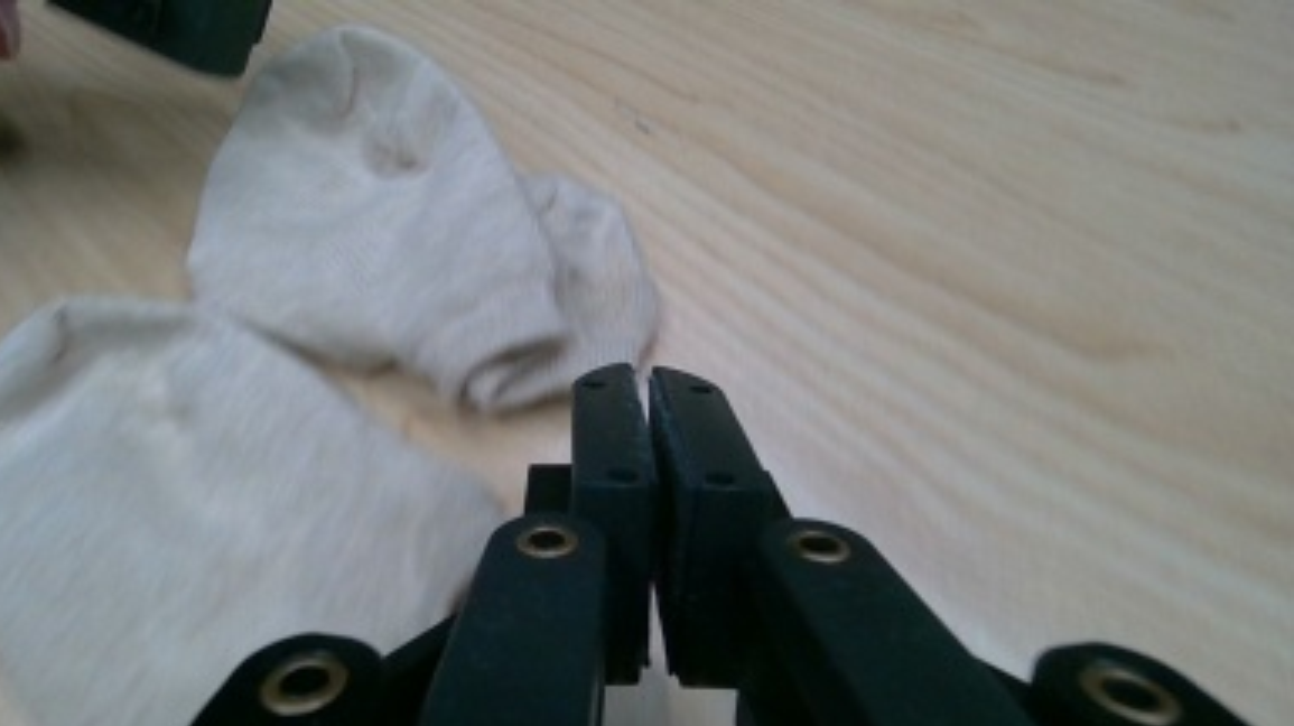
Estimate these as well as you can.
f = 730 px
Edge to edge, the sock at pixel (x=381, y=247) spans 6.2 cm.
